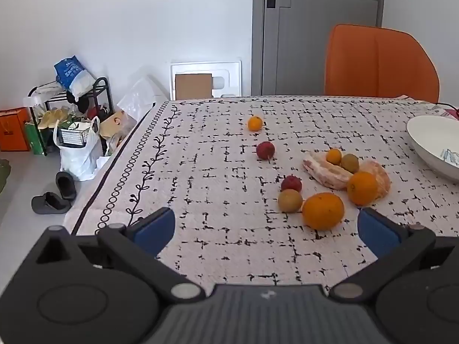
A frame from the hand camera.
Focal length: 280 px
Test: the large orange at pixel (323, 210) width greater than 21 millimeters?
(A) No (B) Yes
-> B
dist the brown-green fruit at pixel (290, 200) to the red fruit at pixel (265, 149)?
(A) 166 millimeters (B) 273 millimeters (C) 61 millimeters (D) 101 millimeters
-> D
